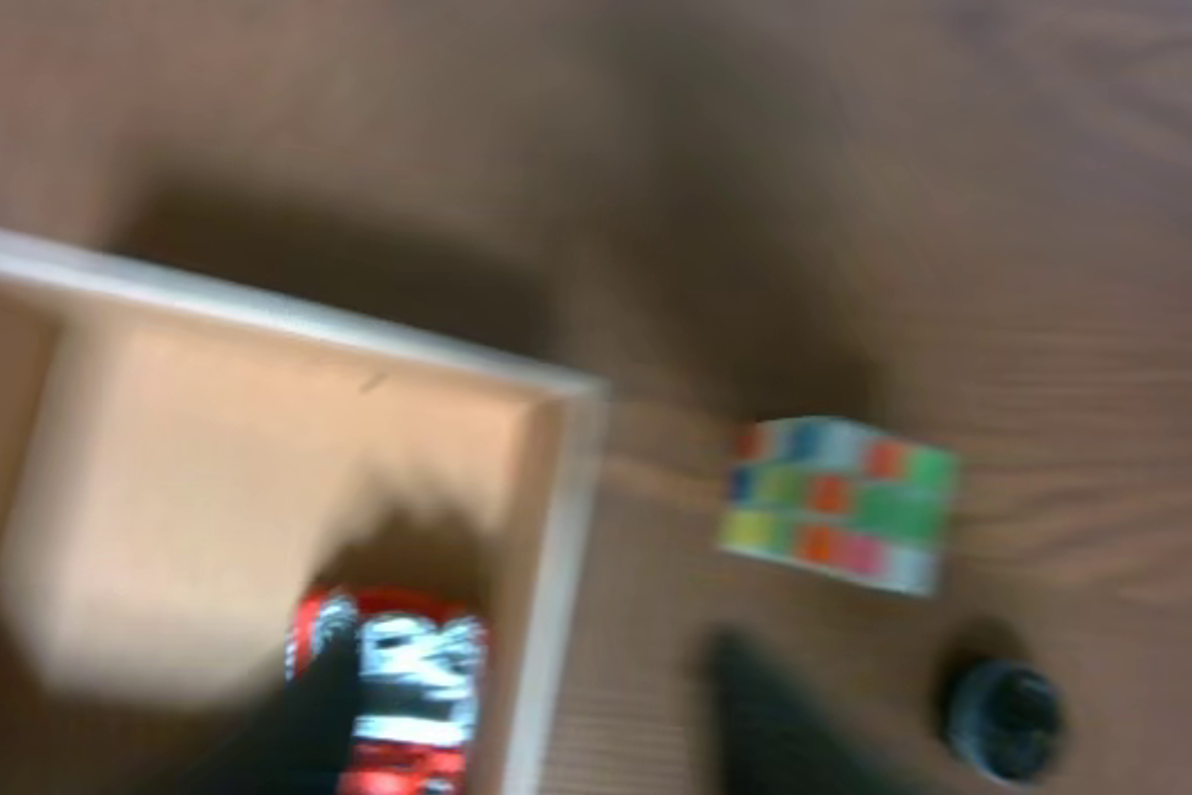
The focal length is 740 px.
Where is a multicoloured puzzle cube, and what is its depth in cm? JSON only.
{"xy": [843, 489], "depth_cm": 27.9}
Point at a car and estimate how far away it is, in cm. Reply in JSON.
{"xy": [418, 634], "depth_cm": 26.9}
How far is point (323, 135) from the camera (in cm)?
30.9
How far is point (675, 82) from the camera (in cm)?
34.3
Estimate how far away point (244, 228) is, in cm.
29.9
